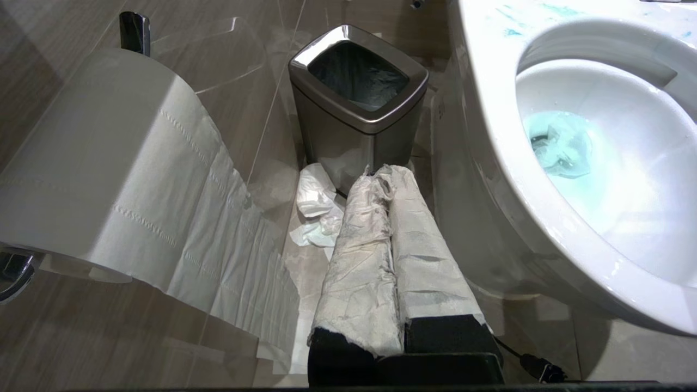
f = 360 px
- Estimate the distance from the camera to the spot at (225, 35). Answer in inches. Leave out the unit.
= 16.8
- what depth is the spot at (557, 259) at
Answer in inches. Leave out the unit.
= 13.8
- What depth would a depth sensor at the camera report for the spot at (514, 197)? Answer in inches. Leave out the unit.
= 14.8
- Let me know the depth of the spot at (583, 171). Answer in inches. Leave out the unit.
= 23.0
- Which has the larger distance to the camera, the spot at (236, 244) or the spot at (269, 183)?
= spot at (269, 183)
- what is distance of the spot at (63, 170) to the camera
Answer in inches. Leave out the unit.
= 5.7
